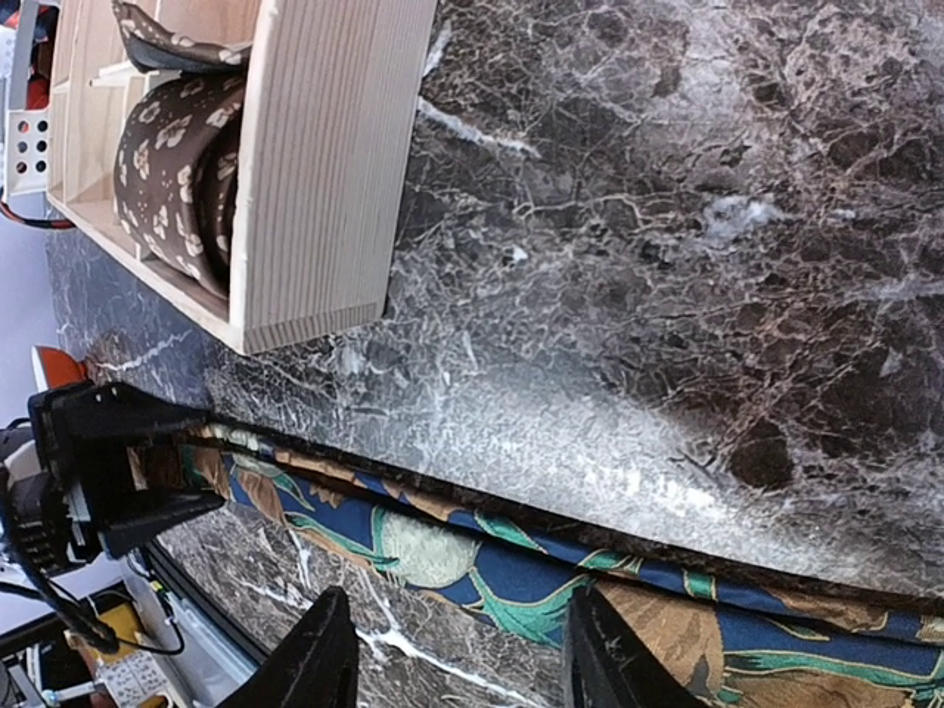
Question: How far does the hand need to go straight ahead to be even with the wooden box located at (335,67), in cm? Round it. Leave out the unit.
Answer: 7

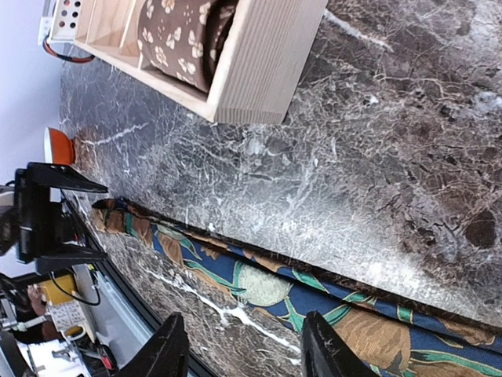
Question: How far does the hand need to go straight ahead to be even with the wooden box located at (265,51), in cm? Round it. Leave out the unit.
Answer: 6

